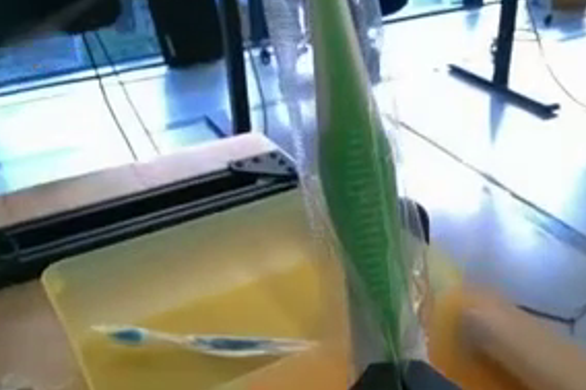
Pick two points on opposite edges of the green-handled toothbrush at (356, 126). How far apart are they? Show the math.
Actual span ≈ 1.0 cm
Endpoints: (317, 134), (380, 122)
Span in pixels = √((380 - 317)² + (134 - 122)²) = 64 px
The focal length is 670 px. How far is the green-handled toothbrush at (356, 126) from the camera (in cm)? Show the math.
Distance from the camera = focal length · actual span / span in pixels = 670 · 1.0 / 64 = 10.5 cm
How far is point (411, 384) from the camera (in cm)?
9.4
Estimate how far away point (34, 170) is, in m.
2.64
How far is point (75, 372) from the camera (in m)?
0.48
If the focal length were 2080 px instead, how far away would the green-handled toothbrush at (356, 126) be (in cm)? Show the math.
Distance from the camera = focal length · actual span / span in pixels = 2080 · 1.0 / 64 = 32.5 cm
